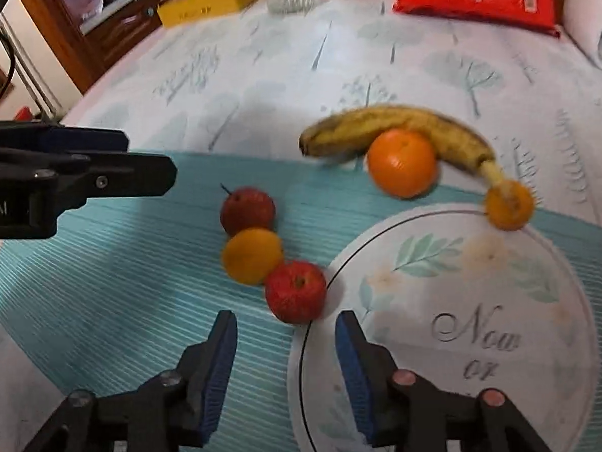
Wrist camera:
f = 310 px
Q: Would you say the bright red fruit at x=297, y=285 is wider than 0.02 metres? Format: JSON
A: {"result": true}
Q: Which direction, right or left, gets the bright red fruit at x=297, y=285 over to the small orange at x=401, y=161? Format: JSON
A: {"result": "right"}
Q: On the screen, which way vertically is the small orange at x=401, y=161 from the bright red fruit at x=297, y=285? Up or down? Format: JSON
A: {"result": "up"}
